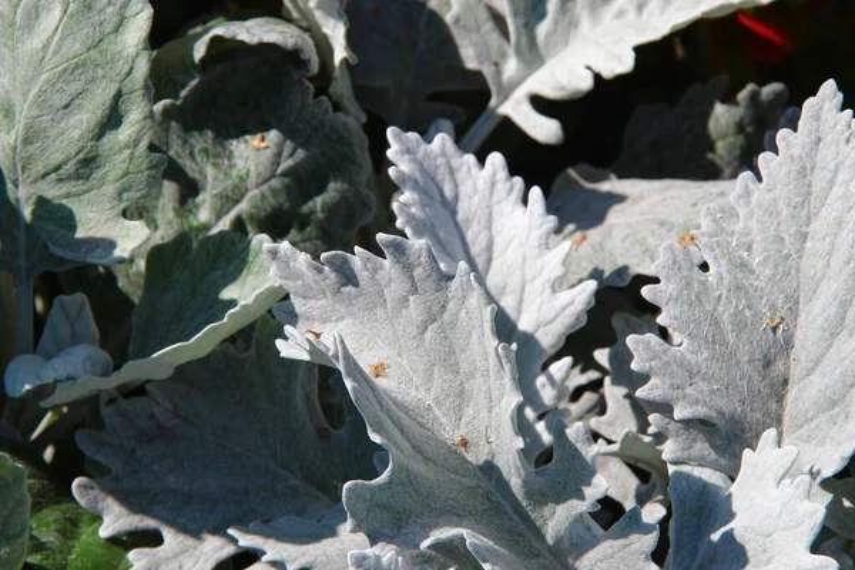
Checking: how far is the spot at x=720, y=113 from the plant stem at x=23, y=312, in mm?

220 mm

Does the camera see the silvery leaf at x=449, y=413 from a shorter distance than the plant stem at x=23, y=312?

yes

How far off is the lobed leaf at x=493, y=251 from whoever took this picture, in mm?

436 mm

Looking at this photo, what's the depth of the green leaf at x=190, y=307, in mm?

439 mm

Find the depth of the spot at x=832, y=133. I need it in mm.

403 mm

What's the distance from my viewpoint to the spot at x=720, y=113, in mm?

521 mm

